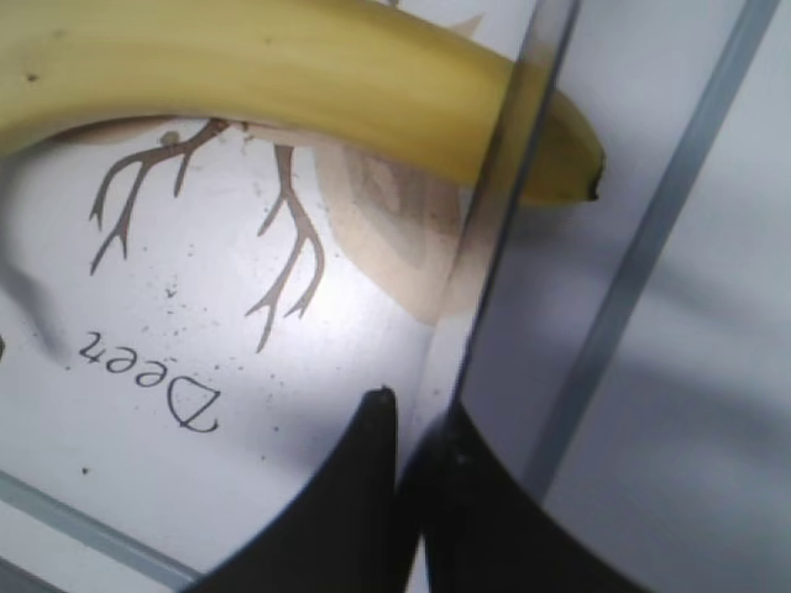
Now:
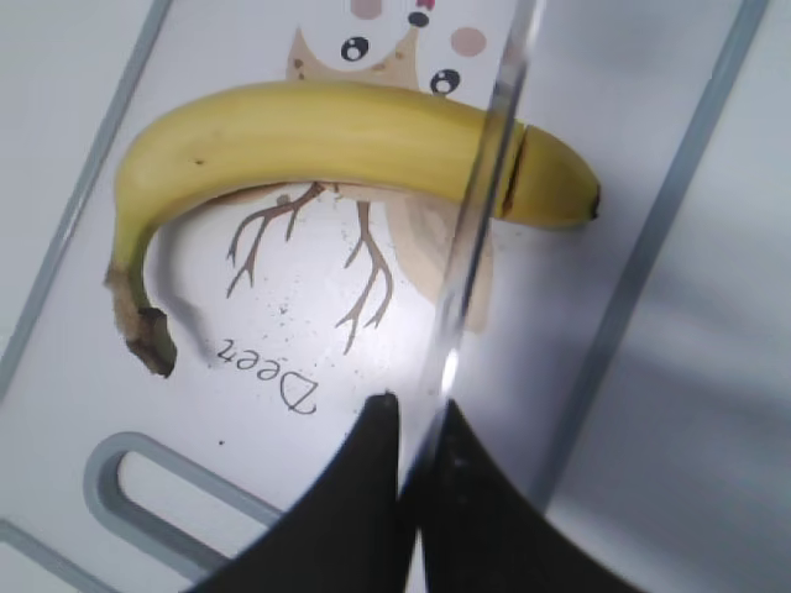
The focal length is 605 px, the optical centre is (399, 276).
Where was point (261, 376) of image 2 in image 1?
[140, 381]
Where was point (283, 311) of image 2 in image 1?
[171, 294]
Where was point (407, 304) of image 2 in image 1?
[343, 286]
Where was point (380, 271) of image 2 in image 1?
[306, 241]
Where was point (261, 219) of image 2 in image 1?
[138, 165]
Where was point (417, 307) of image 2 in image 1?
[357, 289]
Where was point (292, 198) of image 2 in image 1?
[182, 137]
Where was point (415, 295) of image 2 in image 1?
[355, 274]
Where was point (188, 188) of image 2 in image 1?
[18, 116]
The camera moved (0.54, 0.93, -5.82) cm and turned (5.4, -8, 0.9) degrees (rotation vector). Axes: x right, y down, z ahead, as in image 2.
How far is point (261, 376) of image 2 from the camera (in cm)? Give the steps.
In image 1: (140, 381)
Lens distortion: small
Without the rotation = (140, 381) rotated by (-5.4, 8, -0.9) degrees = (233, 438)
Shift in y = 438 - 376 = 62 px
Pixels from centre = 438 - 276 = 162 px
Depth = (focal length · move down - pixels from centre · move ahead) / shift = (605 · 0.93 - 162 · (-5.82)) / 62 = (562.65 - (-942.84)) / 62 = 1505.49 / 62 = 24.3 cm
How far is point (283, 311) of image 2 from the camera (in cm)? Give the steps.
In image 1: (171, 294)
Lens distortion: small
Without the rotation = (171, 294) rotated by (-5.4, 8, -0.9) degrees = (263, 352)
Shift in y = 352 - 311 = 41 px
Pixels from centre = 352 - 276 = 76 px
Depth = (focal length · move down - pixels from centre · move ahead) / shift = (605 · 0.93 - 76 · (-5.82)) / 41 = (562.65 - (-442.32)) / 41 = 1004.97 / 41 = 24.5 cm
